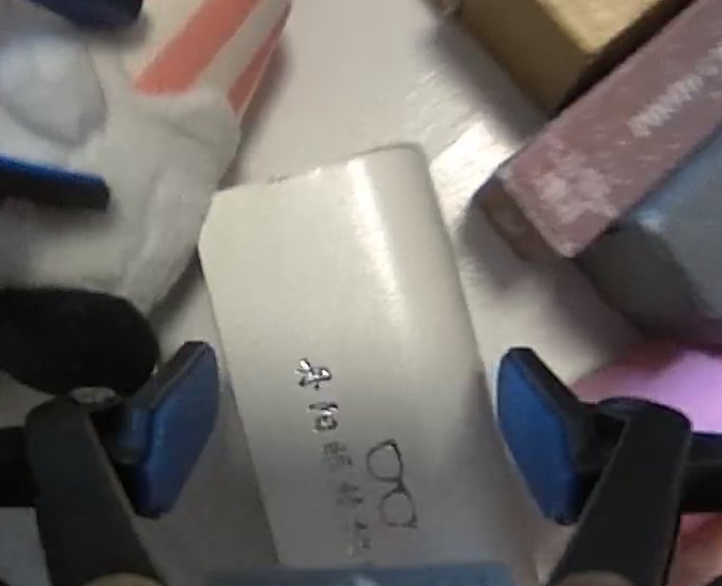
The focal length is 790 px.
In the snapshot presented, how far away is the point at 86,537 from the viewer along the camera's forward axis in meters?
0.070

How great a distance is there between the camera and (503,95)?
0.212 meters

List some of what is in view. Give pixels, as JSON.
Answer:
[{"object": "white glasses case", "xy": [341, 301]}]

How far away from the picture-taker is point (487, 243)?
21.1 cm

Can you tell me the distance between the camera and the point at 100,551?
0.069m

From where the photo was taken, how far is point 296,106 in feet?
0.703

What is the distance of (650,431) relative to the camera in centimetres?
9.2

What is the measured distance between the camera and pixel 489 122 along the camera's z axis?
21.2cm
